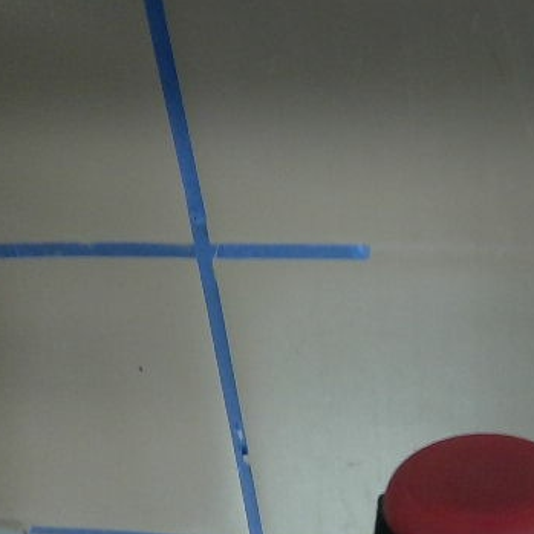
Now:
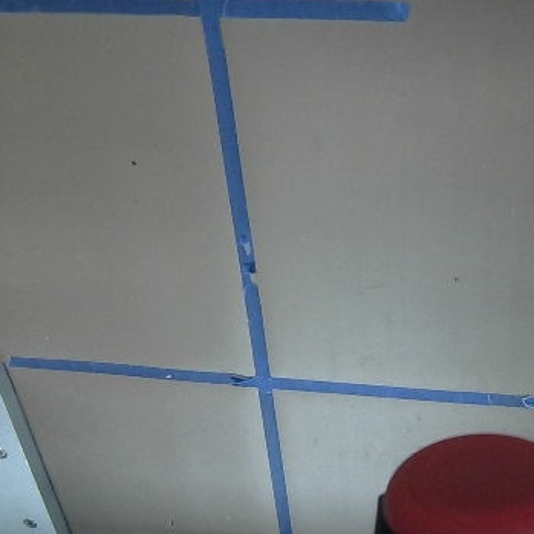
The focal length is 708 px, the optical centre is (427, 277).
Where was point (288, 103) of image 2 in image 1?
[271, 321]
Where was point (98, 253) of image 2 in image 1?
[110, 441]
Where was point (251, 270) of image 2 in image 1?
[244, 452]
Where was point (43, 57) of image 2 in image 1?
[63, 289]
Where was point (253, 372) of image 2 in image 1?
out of view
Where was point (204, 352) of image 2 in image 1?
[204, 521]
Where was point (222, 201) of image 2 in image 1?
[217, 398]
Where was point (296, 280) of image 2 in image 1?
[284, 461]
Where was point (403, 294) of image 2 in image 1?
[379, 471]
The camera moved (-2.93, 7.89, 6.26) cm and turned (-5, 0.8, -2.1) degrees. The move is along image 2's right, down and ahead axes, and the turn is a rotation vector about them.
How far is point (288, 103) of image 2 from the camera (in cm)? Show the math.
In image 1: (271, 321)
Lens distortion: small
Without the rotation = (271, 321) rotated by (5, -0.8, 2.1) degrees = (260, 253)
Shift in y = 253 - 103 = 150 px
Pixels from centre = 253 - 277 = -24 px
Depth = (focal length * move down - pixels from centre * move ahead) / shift = (708 * 7.89 - (-24) * 6.26) / 150 = (5586.12 - (-150.24)) / 150 = 5736.36 / 150 = 38.2 cm
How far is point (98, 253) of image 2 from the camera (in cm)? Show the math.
In image 1: (110, 441)
Lens distortion: small
Without the rotation = (110, 441) rotated by (5, -0.8, 2.1) degrees = (98, 366)
Shift in y = 366 - 253 = 113 px
Pixels from centre = 366 - 277 = 89 px
Depth = (focal length * move down - pixels from centre * move ahead) / shift = (708 * 7.89 - 89 * 6.26) / 113 = (5586.12 - 557.14) / 113 = 5028.98 / 113 = 44.5 cm
